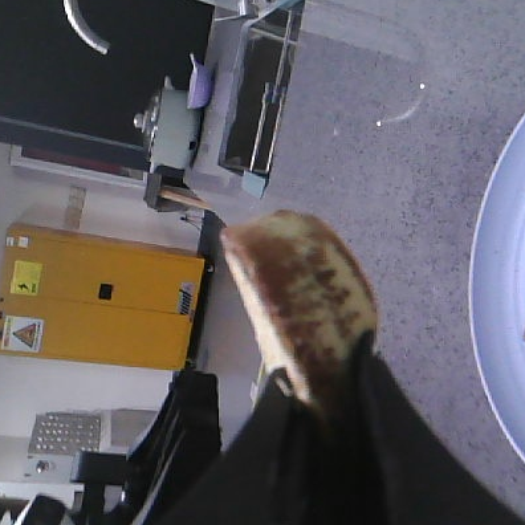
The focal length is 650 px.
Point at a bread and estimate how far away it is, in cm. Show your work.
Location: (306, 297)
Opposite edges: (255, 330), (369, 287)
Apparent span = √((369 - 255)² + (330 - 287)²) = 122 px
True span ≈ 2.2 cm
Distance from the camera = focal length · true span / apparent span = 650 · 2.2 / 122 = 11.7 cm
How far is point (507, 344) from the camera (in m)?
0.381
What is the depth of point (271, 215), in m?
0.127
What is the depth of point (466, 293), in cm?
46.1
